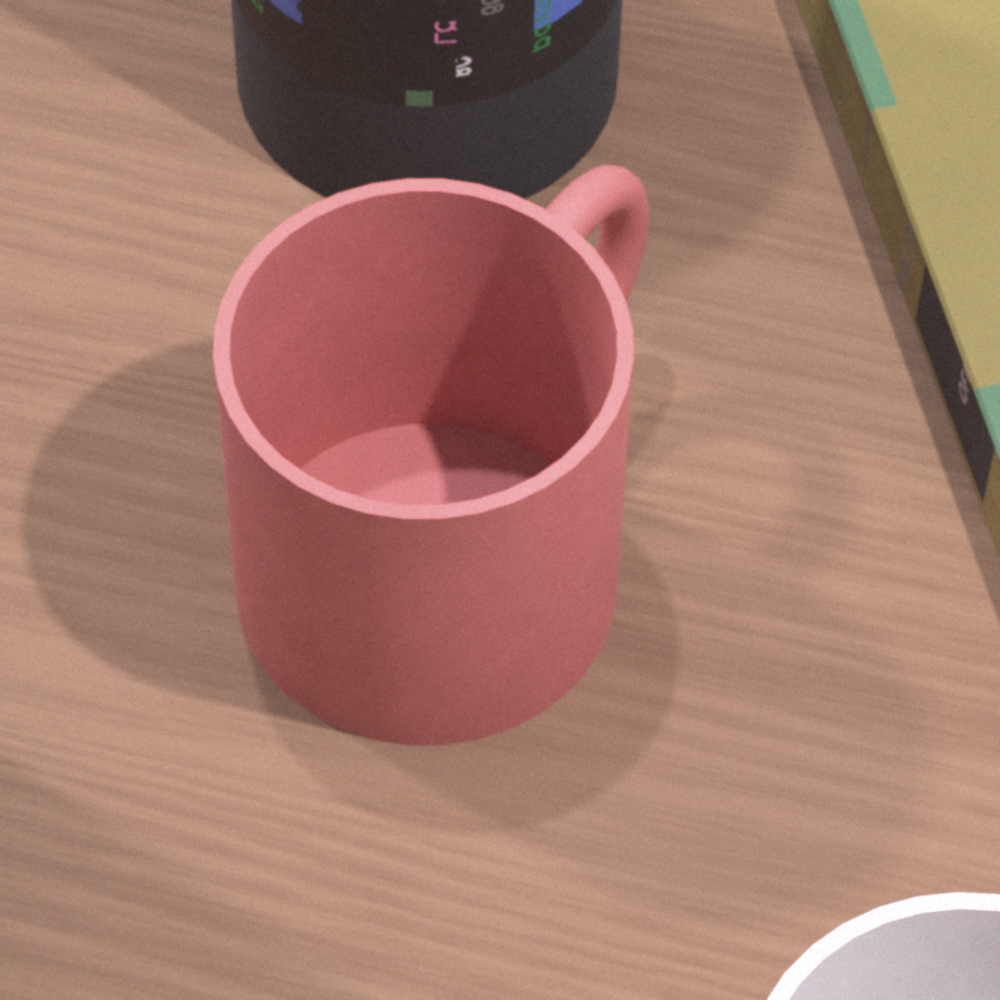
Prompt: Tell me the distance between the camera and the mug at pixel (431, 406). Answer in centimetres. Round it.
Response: Close to 78 centimetres.

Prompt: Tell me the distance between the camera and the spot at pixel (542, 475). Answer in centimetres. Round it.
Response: Close to 69 centimetres.

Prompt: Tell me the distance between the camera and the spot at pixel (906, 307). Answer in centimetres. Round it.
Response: Close to 81 centimetres.

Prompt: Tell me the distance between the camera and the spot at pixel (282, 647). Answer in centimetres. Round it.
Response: Close to 74 centimetres.

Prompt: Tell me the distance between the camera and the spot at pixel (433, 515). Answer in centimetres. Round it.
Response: Close to 68 centimetres.

